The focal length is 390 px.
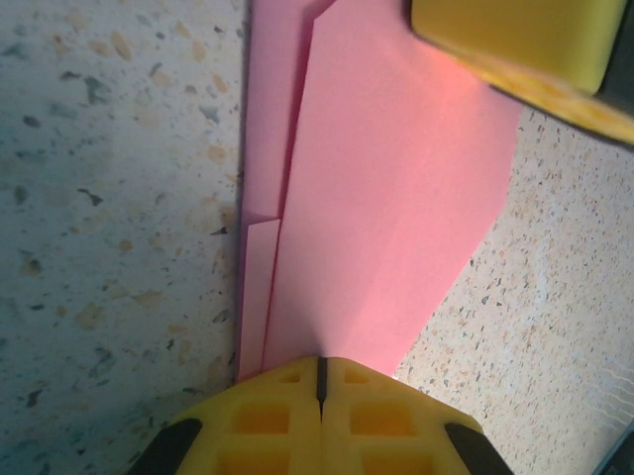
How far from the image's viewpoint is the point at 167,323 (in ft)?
0.23

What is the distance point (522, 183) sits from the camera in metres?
0.14

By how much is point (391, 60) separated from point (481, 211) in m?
0.06

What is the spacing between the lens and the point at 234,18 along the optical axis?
6.4 cm

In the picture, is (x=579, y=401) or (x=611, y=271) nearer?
(x=611, y=271)

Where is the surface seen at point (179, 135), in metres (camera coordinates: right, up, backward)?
(-0.022, 0.017, -0.063)

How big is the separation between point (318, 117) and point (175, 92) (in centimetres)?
2.8

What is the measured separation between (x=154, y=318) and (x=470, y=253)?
0.10 metres

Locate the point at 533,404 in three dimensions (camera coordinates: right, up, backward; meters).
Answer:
(0.113, -0.087, -0.199)

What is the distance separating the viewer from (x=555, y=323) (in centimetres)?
19.1

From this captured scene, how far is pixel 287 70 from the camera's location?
70mm

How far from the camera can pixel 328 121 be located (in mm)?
78

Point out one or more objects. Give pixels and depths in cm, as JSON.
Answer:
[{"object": "half-folded paper plane", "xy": [386, 198], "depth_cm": 9.5}, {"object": "speckled tabletop", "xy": [100, 198], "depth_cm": 5.8}]

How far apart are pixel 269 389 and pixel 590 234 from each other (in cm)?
19.2

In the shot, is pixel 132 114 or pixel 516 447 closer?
pixel 132 114

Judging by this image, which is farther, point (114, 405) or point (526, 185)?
point (526, 185)

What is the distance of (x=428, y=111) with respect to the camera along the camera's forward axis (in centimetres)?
9.7

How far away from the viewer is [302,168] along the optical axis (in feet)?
0.25
